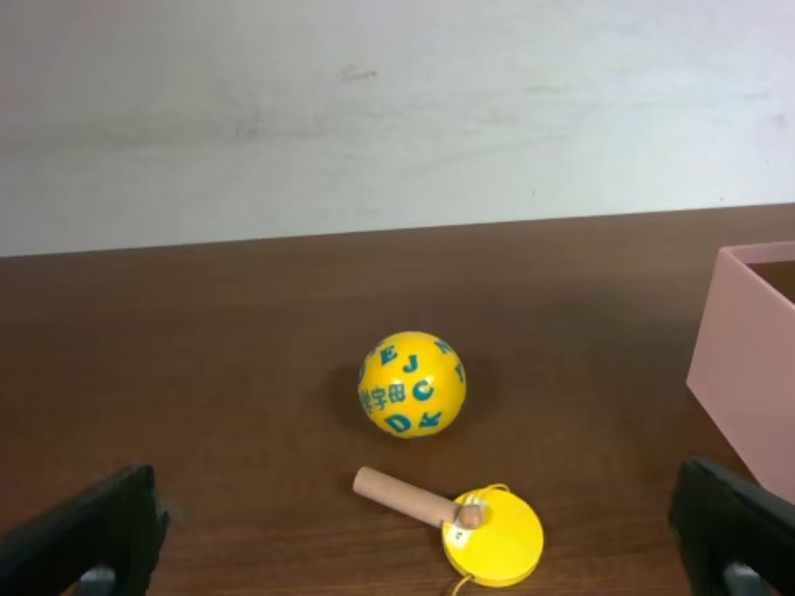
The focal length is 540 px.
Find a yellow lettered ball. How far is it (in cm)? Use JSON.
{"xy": [411, 379], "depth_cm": 30.2}
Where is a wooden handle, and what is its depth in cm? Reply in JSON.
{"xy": [433, 510], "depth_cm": 27.5}
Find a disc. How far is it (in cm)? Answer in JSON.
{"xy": [496, 552], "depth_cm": 25.6}
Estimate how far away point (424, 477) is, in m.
0.309
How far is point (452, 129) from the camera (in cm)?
57.8
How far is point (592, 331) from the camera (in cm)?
42.7
